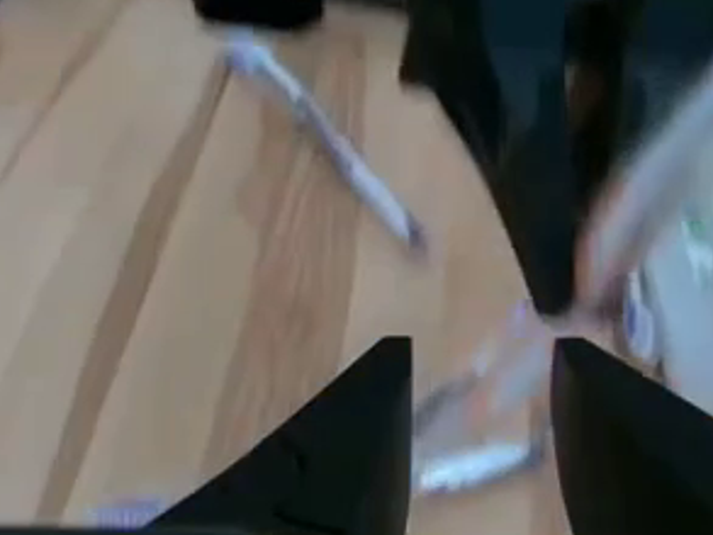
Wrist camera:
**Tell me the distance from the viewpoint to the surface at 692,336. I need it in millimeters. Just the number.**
353

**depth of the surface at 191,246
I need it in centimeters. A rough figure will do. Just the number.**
38

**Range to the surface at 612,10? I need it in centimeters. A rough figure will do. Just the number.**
17

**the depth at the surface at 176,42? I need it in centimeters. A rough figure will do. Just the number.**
47

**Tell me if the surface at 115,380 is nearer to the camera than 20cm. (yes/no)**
No.

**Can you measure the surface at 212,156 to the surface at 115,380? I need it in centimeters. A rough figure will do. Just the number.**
14

